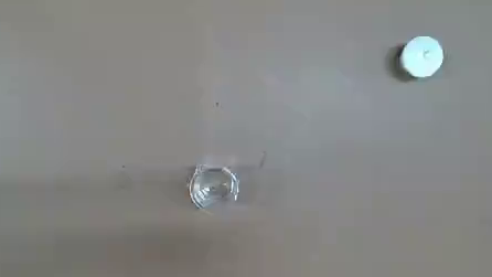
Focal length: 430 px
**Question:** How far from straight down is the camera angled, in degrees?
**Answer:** 1 deg

